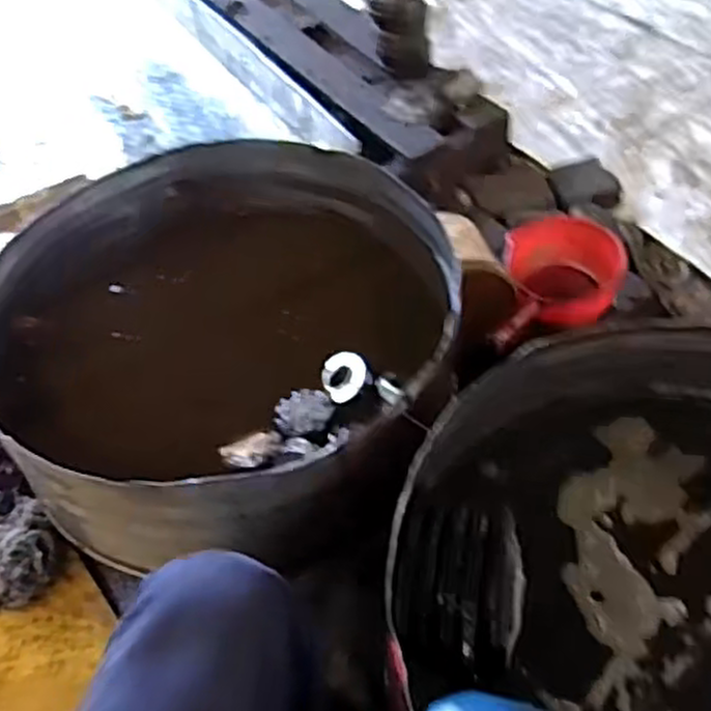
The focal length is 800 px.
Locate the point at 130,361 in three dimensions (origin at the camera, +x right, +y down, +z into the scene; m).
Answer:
(-0.274, 0.007, 0.964)

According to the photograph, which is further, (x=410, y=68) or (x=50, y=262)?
(x=410, y=68)

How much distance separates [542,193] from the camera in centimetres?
138.4

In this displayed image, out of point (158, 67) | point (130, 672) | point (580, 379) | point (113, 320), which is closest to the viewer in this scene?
point (130, 672)

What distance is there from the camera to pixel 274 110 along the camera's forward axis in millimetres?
1392

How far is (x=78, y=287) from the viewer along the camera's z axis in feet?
3.01

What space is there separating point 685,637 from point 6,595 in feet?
2.53

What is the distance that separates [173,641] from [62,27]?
57.99 inches

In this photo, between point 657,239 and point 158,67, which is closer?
point 657,239

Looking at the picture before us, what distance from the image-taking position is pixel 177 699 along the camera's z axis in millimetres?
496

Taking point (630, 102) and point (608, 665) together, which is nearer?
point (608, 665)

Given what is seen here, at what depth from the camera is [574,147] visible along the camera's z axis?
1.53 metres

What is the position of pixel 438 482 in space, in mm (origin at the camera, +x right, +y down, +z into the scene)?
(82, 125, 782)

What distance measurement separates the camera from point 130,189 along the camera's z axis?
98.3 centimetres

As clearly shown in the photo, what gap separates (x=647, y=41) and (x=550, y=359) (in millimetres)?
1187

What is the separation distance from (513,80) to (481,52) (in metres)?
0.12

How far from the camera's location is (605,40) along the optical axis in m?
1.72

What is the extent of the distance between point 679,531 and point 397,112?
0.90 m

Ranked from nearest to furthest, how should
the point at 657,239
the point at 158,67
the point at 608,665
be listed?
the point at 608,665
the point at 657,239
the point at 158,67

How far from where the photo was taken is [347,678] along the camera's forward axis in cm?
90.2

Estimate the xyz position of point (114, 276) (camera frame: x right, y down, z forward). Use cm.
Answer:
(-28.8, -9.5, 94.9)

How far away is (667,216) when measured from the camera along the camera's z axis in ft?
4.54

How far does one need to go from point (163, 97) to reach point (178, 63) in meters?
0.08
